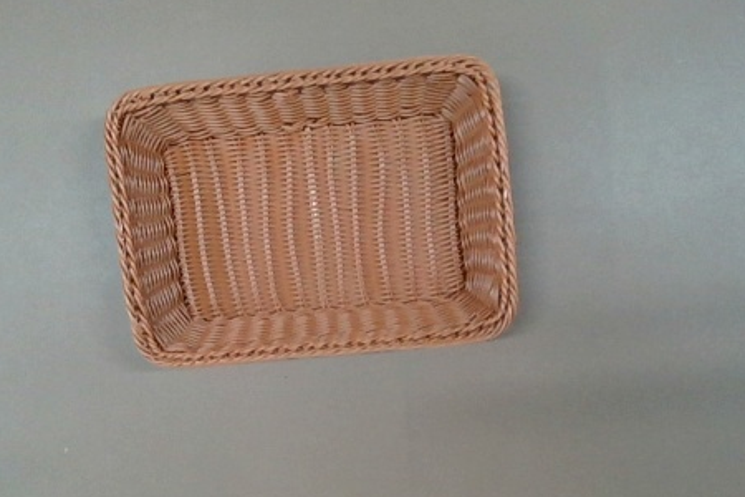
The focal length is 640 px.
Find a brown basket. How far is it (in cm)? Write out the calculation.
Position in the image: (315, 212)
Endpoints: (118, 233), (508, 193)
Span in the image = sqrt((508 - 118)^2 + (233 - 193)^2) = 392 px
Actual span ≈ 34.3 cm
Distance = focal length * actual span / span in the image = 640 * 34.3 / 392 = 56.0 cm
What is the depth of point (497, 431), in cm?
63.9
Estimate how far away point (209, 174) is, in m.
0.613
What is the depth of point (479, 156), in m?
0.569
